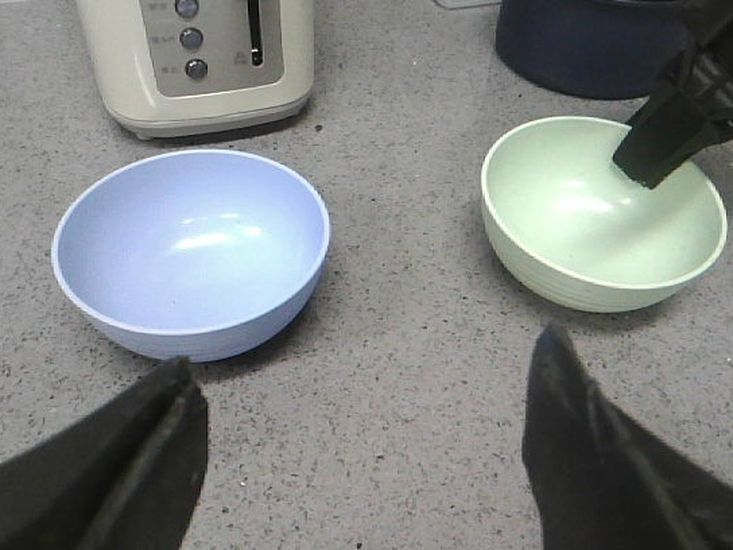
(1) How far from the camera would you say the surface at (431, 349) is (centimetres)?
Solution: 35.6 centimeters.
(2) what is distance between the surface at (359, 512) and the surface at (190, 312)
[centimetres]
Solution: 14.2 centimeters.
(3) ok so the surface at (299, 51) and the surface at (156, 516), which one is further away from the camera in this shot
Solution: The surface at (299, 51).
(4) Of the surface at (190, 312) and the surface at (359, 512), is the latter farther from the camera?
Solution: No.
